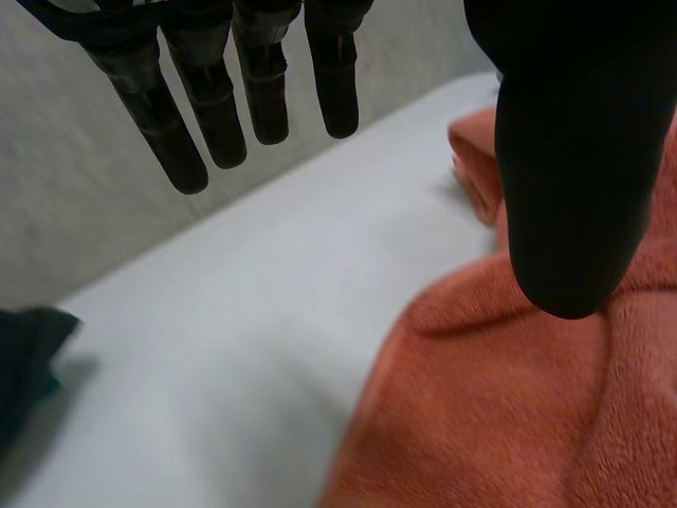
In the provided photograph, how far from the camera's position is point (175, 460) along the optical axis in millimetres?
269

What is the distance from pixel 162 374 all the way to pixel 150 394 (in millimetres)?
22

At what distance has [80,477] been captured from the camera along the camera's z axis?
28.2 cm

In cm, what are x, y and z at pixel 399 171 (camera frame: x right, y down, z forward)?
(8.0, -11.4, 55.3)

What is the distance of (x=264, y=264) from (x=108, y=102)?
0.331 m

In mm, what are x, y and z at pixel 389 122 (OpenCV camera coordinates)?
(96, -258, 790)

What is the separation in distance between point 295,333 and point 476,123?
242mm

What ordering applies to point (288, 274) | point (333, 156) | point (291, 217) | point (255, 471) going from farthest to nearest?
point (333, 156) > point (291, 217) > point (288, 274) > point (255, 471)

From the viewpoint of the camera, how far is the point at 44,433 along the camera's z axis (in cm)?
33.3

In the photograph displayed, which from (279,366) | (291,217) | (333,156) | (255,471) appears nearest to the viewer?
(255,471)

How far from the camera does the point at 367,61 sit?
2.593 ft

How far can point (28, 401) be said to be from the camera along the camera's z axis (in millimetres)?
297

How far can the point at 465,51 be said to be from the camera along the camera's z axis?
94.0 centimetres

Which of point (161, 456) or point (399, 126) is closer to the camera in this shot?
point (161, 456)

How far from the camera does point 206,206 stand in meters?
0.674

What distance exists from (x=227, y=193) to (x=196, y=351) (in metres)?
0.378

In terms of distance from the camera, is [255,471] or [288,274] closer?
[255,471]

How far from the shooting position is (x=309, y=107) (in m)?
0.739

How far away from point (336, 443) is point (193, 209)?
0.517 metres

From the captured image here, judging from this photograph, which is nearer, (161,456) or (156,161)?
(161,456)

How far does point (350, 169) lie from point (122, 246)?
1.178 feet

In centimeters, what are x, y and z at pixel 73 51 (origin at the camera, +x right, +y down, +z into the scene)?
(-33.8, -26.3, 52.3)

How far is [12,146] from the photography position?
0.510 metres
